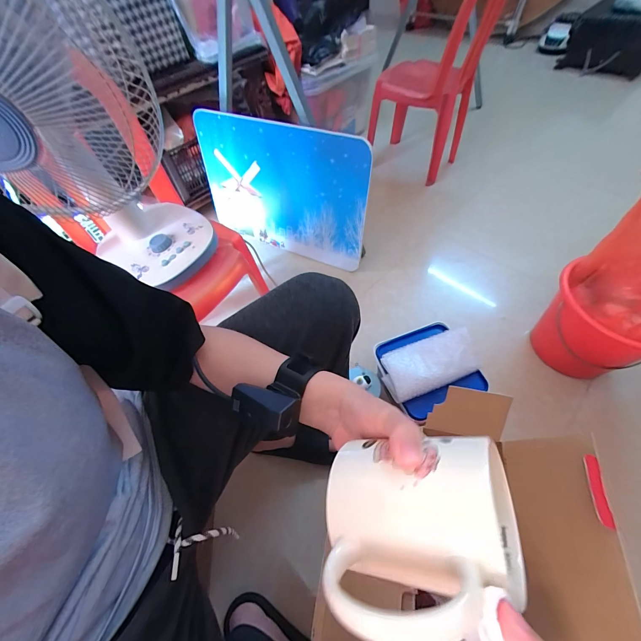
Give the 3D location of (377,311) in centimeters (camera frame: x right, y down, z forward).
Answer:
(17.1, -2.7, 89.3)

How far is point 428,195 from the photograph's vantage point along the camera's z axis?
116.9cm

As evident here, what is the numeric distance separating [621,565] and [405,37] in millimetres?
2572

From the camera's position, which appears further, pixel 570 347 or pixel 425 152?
pixel 425 152

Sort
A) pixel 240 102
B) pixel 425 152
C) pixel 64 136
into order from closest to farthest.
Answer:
pixel 64 136
pixel 240 102
pixel 425 152

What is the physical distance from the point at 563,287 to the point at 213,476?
0.76m

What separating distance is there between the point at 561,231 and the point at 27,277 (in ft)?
4.33

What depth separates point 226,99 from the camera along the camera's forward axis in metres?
0.85

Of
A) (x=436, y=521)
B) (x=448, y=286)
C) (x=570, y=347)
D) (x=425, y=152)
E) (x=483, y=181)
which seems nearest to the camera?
(x=436, y=521)

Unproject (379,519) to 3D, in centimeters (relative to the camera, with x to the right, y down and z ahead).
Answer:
(3.5, 12.0, 18.0)

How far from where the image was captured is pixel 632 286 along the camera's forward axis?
0.54 metres

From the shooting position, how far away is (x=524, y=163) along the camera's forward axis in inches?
47.69

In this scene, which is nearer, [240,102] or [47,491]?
[47,491]

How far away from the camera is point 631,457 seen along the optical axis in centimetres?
64.8

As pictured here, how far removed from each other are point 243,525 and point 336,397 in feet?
1.73

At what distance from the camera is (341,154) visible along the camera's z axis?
736 millimetres

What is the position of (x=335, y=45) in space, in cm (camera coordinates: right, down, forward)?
(4.9, -92.2, 100.2)

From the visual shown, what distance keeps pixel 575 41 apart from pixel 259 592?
2.88 m

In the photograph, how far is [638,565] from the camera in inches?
22.12

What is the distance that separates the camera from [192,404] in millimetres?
388

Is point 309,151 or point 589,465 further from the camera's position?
point 309,151

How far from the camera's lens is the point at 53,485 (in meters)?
0.19

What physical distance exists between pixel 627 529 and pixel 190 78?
1.48 metres
